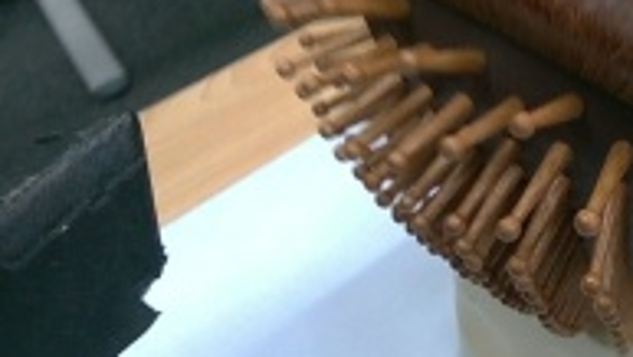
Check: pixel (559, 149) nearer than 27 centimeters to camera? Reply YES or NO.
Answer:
YES
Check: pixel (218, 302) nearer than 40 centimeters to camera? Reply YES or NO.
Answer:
YES
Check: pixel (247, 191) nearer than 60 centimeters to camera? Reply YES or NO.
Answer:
YES
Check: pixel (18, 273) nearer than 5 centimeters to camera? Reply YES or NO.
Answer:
NO
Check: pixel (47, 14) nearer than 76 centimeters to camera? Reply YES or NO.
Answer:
NO
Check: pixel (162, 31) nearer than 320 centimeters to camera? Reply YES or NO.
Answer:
YES
